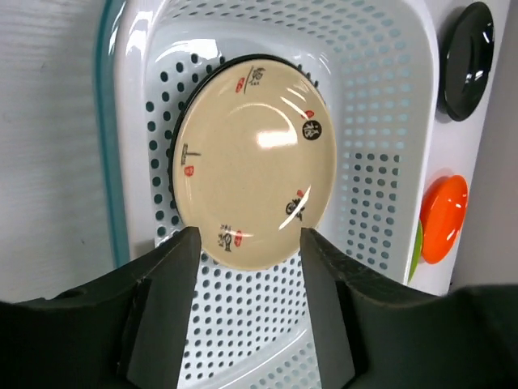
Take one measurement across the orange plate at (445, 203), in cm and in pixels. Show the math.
Physical span ~ 14.4 cm
Edge pixels: (433, 263), (450, 177)
Span in the image = sqrt((450 - 433)**2 + (263 - 177)**2) = 88 px
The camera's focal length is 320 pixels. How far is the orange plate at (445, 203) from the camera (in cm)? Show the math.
Depth = focal length * physical span / span in the image = 320 * 14.4 / 88 = 52.4 cm
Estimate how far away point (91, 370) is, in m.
0.06
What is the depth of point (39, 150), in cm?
17.0
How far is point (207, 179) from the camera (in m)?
0.21
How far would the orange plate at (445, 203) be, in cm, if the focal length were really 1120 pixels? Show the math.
Depth = focal length * physical span / span in the image = 1120 * 14.4 / 88 = 183.3 cm
